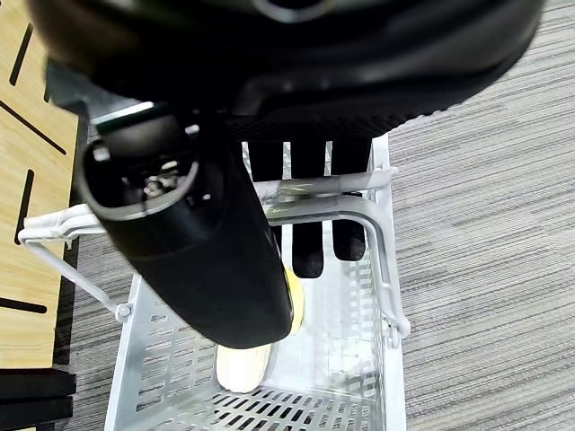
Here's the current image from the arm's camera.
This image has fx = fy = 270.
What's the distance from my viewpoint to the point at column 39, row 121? The point at column 39, row 121 sits about 74.6 cm away.
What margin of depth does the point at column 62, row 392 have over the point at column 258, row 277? 49.1 cm.
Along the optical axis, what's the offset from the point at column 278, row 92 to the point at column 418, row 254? By about 56.6 cm.
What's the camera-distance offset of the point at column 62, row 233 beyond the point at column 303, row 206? It's 4.7 cm farther away.
